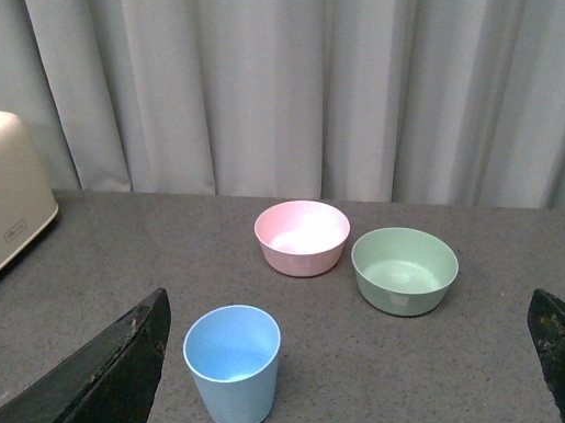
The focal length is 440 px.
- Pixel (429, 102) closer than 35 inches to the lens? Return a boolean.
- true
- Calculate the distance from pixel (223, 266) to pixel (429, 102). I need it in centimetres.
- ~38.1 centimetres
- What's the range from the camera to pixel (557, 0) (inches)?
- 21.1 inches.
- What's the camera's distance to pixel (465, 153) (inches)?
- The camera is 25.6 inches from pixel (465, 153).
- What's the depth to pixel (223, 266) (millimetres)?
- Its depth is about 561 millimetres.
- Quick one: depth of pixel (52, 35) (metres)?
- 0.572 metres.
